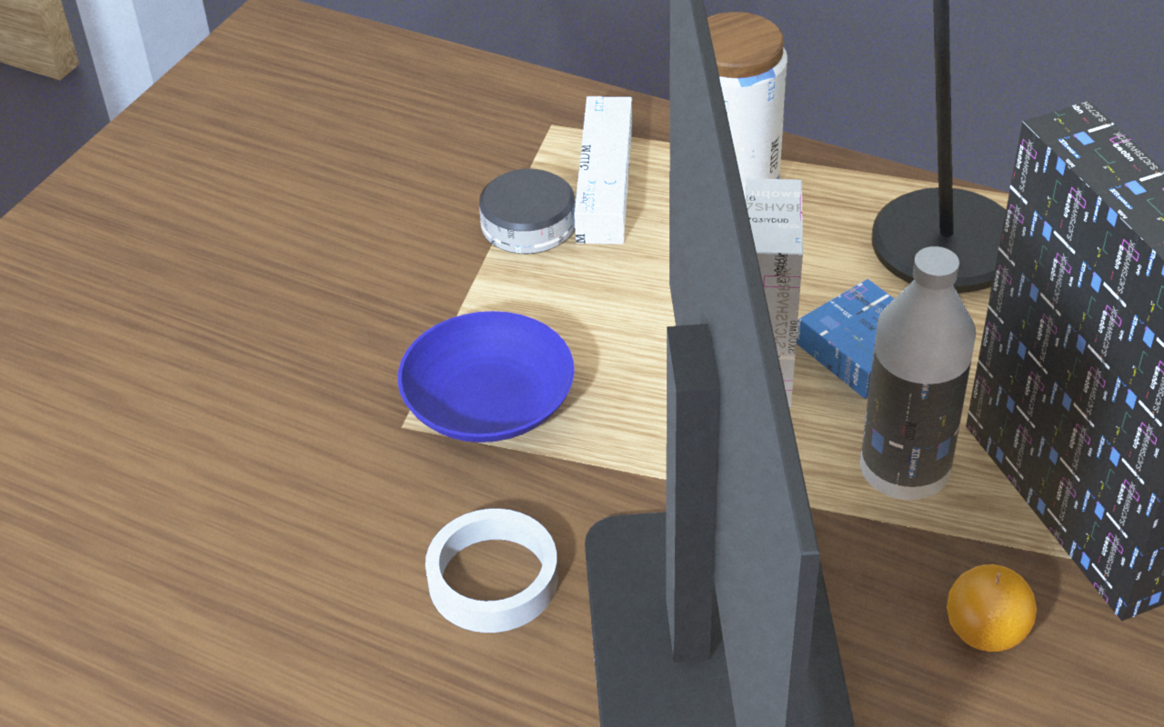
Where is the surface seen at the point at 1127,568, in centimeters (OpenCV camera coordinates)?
(37.6, 14.1, 116.7)

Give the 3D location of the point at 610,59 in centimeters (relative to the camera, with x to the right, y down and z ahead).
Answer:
(4.9, -52.5, 292.3)

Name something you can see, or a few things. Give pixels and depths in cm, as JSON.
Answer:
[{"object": "box", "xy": [604, 171], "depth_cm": 151.9}, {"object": "bottle", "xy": [918, 382], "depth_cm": 119.3}]

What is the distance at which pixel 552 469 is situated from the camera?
131.6 cm

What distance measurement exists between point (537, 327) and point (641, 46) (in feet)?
5.43

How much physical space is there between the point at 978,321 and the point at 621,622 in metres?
0.43

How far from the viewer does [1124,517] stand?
3.774 feet

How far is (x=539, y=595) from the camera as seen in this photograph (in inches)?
47.41

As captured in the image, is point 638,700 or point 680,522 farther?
point 638,700

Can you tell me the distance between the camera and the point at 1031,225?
115.0cm

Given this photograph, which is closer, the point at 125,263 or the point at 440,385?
the point at 440,385

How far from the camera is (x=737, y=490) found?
935mm

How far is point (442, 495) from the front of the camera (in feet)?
4.27

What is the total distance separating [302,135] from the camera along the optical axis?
1.63 m

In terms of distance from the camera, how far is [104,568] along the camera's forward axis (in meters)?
1.26

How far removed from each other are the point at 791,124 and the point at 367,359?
59.64 inches

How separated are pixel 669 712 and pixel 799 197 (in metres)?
0.40

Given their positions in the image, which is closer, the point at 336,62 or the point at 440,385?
the point at 440,385
